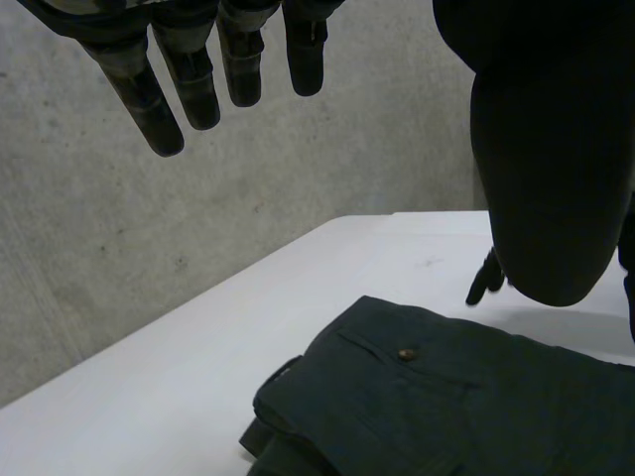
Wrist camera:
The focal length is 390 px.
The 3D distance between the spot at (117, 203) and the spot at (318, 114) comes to 0.533 m.
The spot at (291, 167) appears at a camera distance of 0.913 m.
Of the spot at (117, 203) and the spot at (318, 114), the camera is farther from the spot at (318, 114).
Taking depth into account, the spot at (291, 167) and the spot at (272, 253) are 0.208 m apart.
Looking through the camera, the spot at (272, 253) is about 0.879 m away.
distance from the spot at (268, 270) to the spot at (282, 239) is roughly 0.144 m
